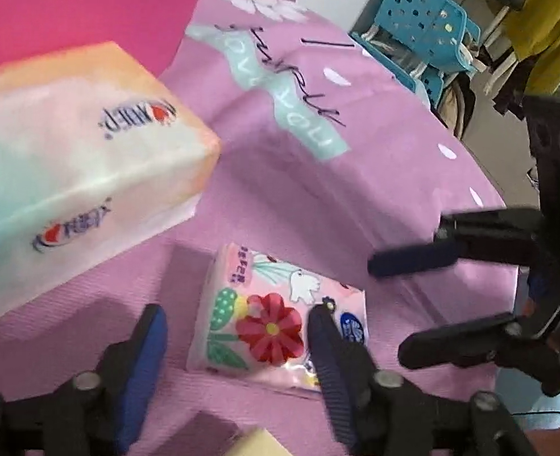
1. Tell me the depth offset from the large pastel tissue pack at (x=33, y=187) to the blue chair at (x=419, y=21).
Roughly 57.6 centimeters farther from the camera.
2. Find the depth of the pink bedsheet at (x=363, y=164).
I'd say 27.1 centimeters.
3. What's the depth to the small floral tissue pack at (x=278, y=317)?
Close to 13.2 centimeters.
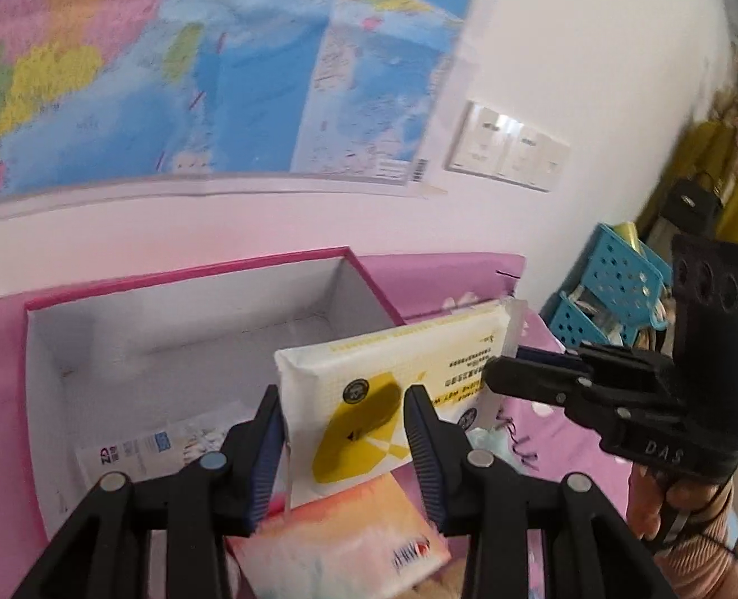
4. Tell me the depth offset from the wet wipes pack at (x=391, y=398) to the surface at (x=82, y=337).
Roughly 7.3 centimeters farther from the camera.
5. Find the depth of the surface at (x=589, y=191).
I'd say 55.3 centimeters.
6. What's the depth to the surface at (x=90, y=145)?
Close to 17.5 centimeters.
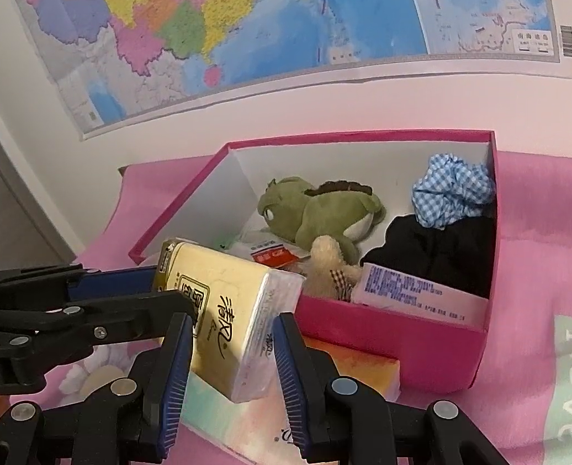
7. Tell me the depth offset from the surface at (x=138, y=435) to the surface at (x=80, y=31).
Roughly 39.2 centimeters farther from the camera.
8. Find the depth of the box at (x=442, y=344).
I'd say 15.1 centimeters.
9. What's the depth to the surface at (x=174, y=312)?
Close to 10.6 centimeters.
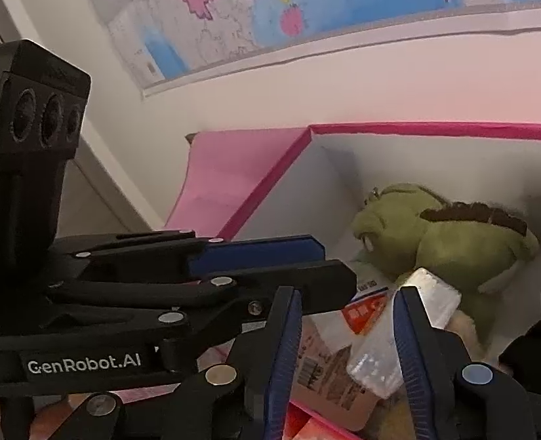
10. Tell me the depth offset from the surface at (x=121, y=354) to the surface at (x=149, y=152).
Roughly 92.3 centimeters farther from the camera.
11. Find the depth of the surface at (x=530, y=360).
I'd say 13.6 centimeters.
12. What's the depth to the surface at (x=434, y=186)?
Close to 25.4 centimeters.
